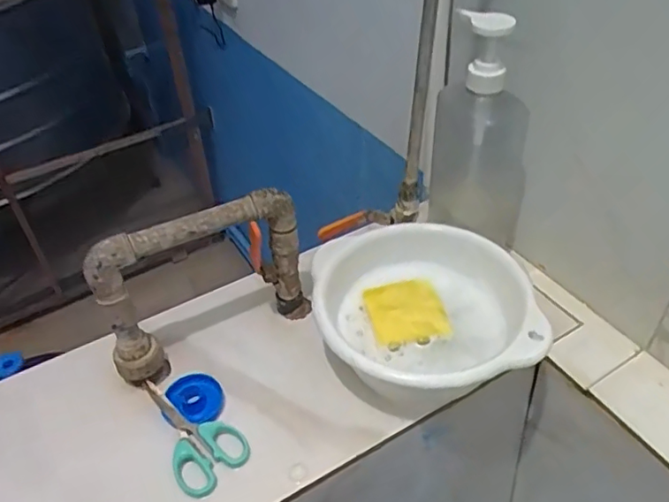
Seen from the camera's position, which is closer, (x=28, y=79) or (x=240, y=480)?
(x=240, y=480)

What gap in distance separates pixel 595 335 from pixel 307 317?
30.2 centimetres

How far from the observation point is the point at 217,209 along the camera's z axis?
520 millimetres

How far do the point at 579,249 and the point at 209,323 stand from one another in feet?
1.336

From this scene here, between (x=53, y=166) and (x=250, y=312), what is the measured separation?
1.141 m

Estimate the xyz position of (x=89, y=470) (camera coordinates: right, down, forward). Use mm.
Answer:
(-226, 203, 534)

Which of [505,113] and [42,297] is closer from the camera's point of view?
[505,113]

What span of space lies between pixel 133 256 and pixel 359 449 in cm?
25.8

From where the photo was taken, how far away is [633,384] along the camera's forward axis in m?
0.552

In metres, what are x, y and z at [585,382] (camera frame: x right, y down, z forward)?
(0.241, 0.126, 0.554)

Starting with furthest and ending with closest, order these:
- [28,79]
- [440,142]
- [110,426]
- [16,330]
[16,330] > [28,79] > [440,142] > [110,426]

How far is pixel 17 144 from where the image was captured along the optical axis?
1.567 metres

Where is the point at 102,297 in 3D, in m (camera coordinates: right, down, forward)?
(-0.200, 0.040, 0.498)

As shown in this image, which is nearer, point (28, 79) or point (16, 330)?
point (28, 79)

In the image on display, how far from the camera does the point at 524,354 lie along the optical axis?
19.05 inches

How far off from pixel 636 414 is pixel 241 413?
0.367 metres

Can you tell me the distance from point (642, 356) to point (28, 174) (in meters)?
1.482

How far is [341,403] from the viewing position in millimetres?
546

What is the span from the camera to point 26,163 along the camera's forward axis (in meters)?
1.613

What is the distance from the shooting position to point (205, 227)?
512mm

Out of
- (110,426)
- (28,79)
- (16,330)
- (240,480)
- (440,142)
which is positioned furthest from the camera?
(16,330)

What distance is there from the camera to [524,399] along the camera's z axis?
2.019 feet

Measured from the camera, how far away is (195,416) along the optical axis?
536 mm
